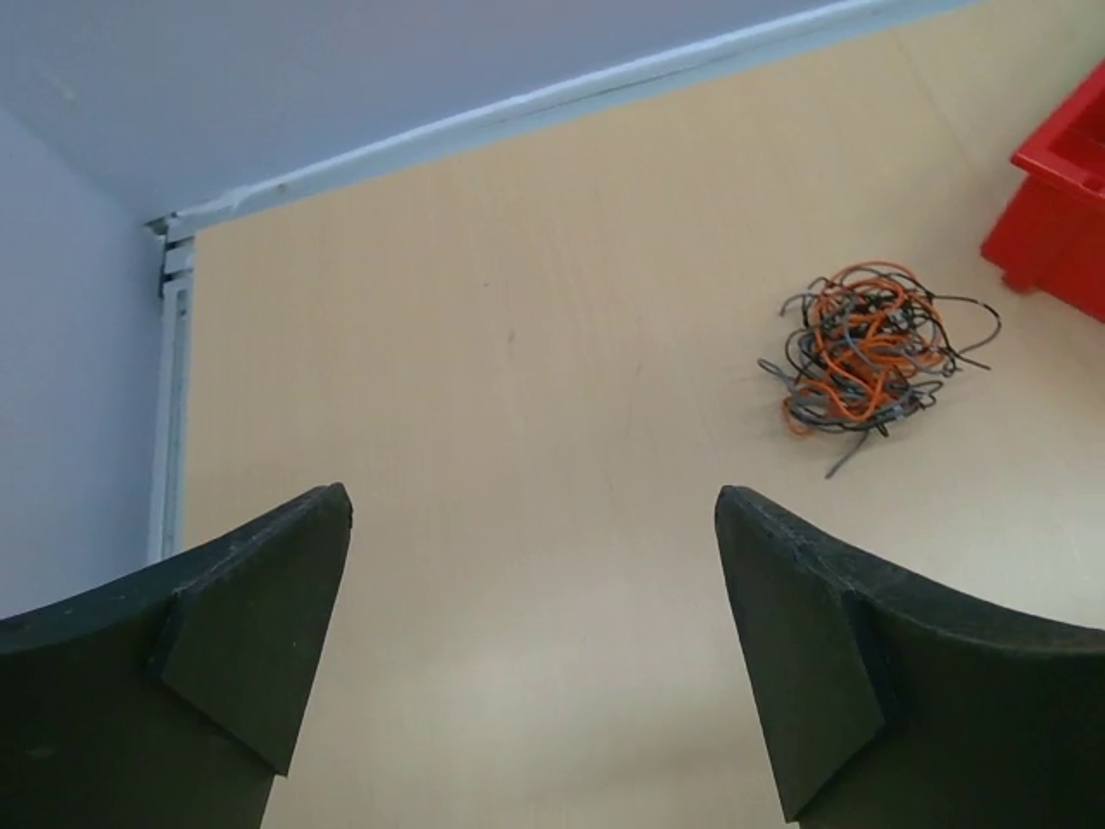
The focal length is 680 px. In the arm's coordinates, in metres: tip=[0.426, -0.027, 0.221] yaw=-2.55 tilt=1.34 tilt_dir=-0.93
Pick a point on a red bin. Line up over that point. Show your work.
Red bin: at (1045, 240)
Where the gripper would land: (632, 631)
Gap right in the picture ≈ 0.214 m
Gap up in the picture ≈ 0.168 m
Picture right, in the arm's axes = (cos(yaw), sin(yaw)) = (cos(-2.55), sin(-2.55)) = (-0.830, -0.558)
Picture up, in the arm's axes = (-sin(yaw), cos(yaw)) = (0.558, -0.830)
Move = gap right × picture right + gap up × picture up = 0.214 × (-0.830, -0.558) + 0.168 × (0.558, -0.830) = (-0.084, -0.259) m
Target = tip + move = (0.426, -0.027) + (-0.084, -0.259) = (0.342, -0.286) m
Length of the move = √((-0.084)² + (-0.259)²) = 0.272 m
Lined up before the move (within 0.02 m)? 0.272 ≥ 0.02, so no
